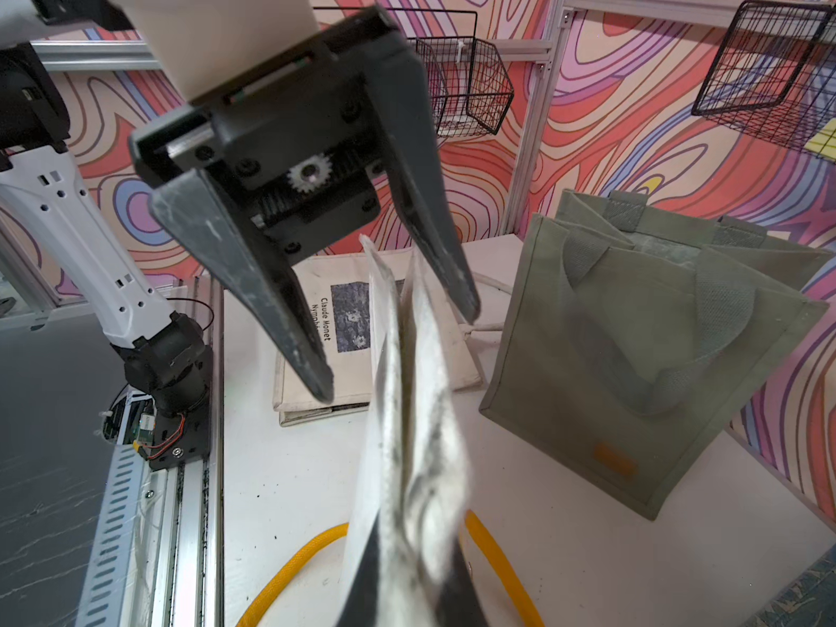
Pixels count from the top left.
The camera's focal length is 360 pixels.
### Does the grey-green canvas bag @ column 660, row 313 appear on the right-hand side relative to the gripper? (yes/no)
yes

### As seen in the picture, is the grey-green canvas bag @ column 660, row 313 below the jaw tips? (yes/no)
No.

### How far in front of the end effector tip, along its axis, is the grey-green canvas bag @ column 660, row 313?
26.1 centimetres ahead.

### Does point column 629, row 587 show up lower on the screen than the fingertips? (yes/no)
Yes.

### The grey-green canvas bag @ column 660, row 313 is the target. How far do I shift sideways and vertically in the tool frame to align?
Move 24.3 centimetres right and 6.7 centimetres down.

